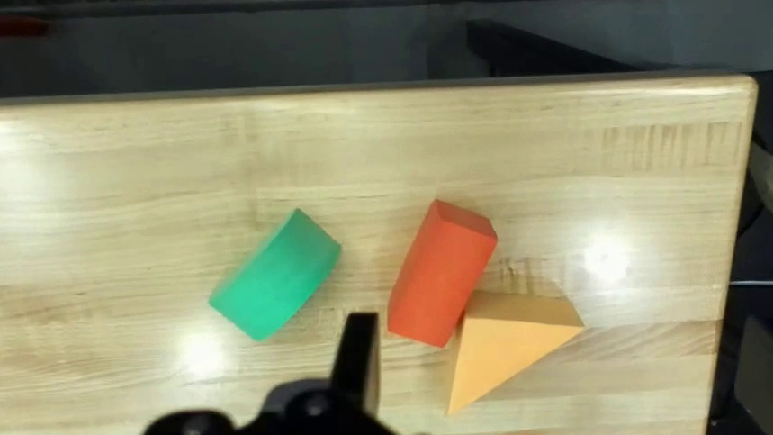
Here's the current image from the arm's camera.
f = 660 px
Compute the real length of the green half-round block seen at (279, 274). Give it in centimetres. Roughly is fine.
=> 7
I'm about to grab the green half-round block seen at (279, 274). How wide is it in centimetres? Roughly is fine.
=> 4
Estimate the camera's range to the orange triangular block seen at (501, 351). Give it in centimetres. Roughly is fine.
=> 39
